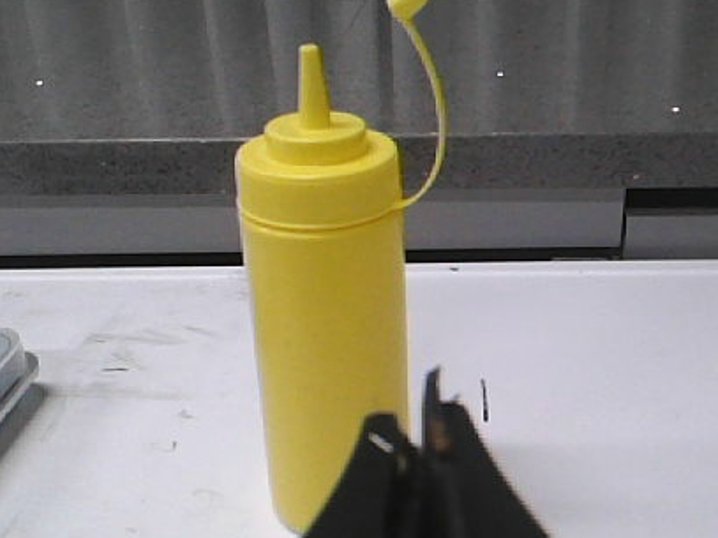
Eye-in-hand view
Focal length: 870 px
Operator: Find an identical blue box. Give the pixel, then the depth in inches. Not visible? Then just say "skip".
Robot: skip
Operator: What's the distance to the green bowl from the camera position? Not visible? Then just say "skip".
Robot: skip
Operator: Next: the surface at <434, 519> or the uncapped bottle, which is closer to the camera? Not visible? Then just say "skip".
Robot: the surface at <434, 519>
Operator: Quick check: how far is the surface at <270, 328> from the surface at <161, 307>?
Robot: roughly 10.0 inches
